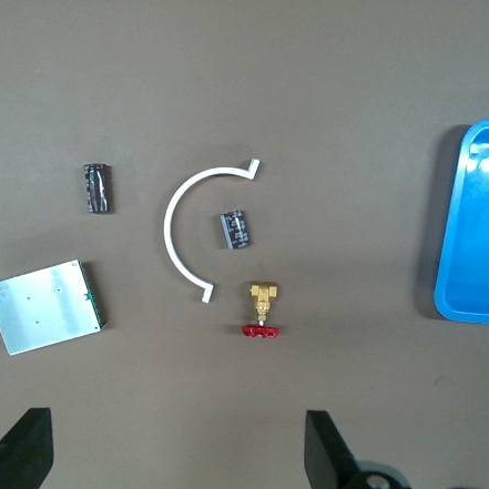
Operator: Fingertips to the dark cylindrical capacitor: how far? (Unit: cm)
Robot: 44.8 cm
